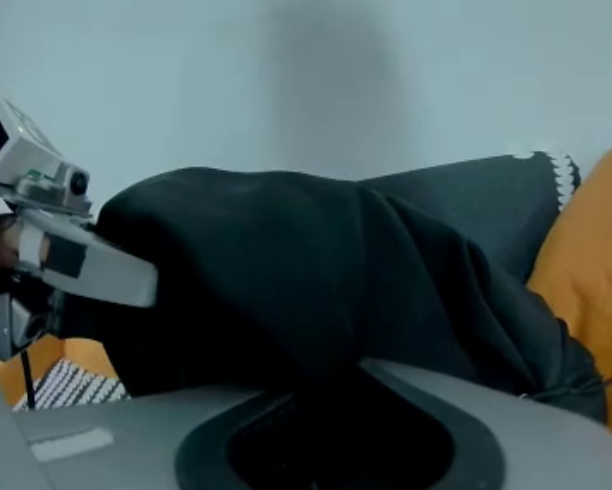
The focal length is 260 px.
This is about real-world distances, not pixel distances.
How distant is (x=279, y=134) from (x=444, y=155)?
34.3 cm

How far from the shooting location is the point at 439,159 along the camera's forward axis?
1.496 feet

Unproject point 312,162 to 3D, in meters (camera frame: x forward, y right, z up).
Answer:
(0.535, 0.010, 0.174)

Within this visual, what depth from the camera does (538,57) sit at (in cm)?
30.1

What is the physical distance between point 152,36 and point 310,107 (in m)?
0.450

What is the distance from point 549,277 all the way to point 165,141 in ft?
2.786

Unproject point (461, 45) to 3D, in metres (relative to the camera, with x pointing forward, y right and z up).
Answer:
(0.348, 0.272, 0.371)

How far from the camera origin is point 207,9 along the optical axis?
0.439 metres

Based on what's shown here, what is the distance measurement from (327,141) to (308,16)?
0.255 m

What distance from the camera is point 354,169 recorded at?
51.8 cm

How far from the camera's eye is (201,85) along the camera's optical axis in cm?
52.0

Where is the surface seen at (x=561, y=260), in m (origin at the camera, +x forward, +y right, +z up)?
(0.282, 0.384, -0.028)

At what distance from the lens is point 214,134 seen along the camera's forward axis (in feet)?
1.854

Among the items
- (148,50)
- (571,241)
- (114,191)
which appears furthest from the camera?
(114,191)

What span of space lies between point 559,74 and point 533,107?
0.093 metres

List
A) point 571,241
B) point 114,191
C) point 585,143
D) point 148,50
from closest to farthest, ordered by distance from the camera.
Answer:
point 571,241
point 585,143
point 148,50
point 114,191

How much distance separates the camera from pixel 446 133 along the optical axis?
16.93 inches

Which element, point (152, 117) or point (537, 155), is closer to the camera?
point (537, 155)

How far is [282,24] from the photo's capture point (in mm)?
423

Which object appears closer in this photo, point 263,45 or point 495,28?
point 495,28

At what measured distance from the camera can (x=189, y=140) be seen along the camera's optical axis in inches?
23.11

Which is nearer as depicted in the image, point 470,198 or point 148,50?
point 470,198

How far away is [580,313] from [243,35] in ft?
2.520
